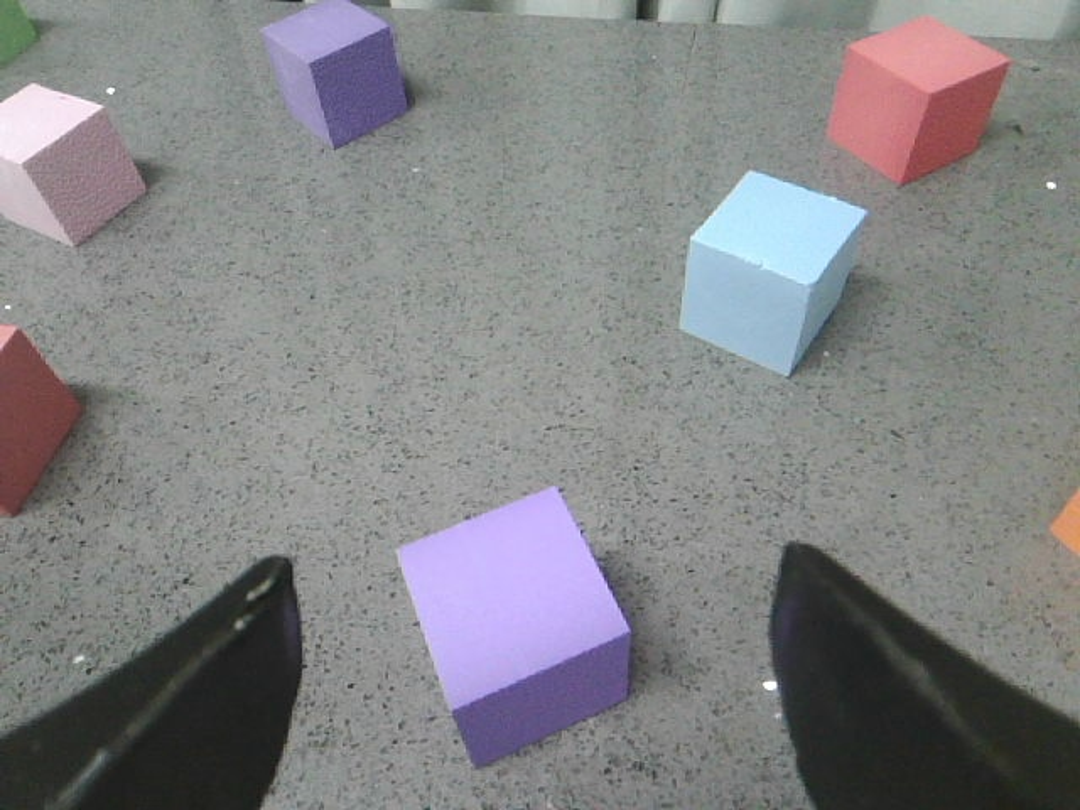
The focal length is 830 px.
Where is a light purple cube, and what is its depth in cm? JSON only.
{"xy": [515, 621], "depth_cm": 26.7}
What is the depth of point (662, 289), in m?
0.44
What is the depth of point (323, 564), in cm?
35.0
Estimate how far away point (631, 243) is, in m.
0.47
